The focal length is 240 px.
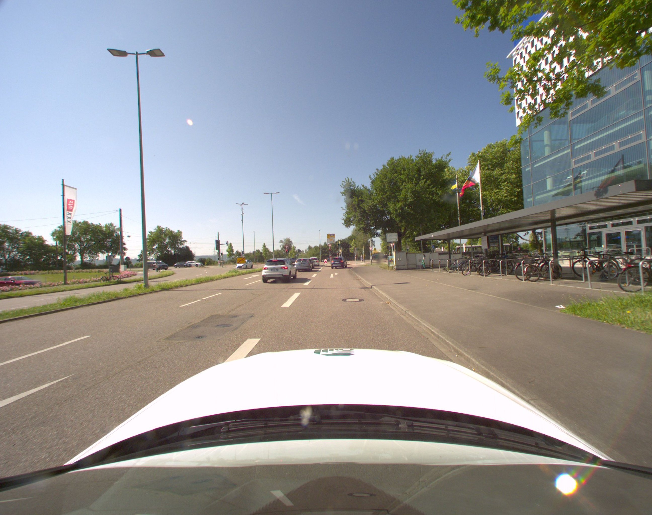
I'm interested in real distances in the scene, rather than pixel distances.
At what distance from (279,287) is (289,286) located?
0.54 m

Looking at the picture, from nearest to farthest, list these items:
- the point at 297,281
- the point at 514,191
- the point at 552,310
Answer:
the point at 552,310
the point at 297,281
the point at 514,191

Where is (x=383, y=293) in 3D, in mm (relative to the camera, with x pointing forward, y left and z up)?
(9359, -2048, -1426)

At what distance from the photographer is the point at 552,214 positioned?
28.9 feet

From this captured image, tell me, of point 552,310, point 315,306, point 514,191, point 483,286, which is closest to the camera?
point 552,310

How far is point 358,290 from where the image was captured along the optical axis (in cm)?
1096

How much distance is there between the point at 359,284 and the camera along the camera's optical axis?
1358 centimetres

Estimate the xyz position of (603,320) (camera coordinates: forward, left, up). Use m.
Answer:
(4.43, -4.95, -1.15)

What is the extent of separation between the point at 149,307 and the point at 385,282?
10113 millimetres

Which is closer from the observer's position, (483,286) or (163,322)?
(163,322)

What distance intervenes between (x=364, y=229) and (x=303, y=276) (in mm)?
8292

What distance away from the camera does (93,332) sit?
5.36 m

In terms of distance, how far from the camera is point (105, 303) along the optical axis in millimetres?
9195

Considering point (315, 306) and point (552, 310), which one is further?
point (315, 306)

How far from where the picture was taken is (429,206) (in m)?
20.7

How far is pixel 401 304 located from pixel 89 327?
790 cm

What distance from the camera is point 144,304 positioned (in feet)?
28.2

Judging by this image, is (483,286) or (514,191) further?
(514,191)

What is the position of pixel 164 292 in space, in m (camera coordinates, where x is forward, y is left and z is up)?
(11.96, 8.16, -1.77)

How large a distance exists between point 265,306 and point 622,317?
8.08m

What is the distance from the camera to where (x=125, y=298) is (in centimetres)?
1011

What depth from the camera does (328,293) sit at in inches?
405

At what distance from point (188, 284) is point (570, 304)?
16688 millimetres
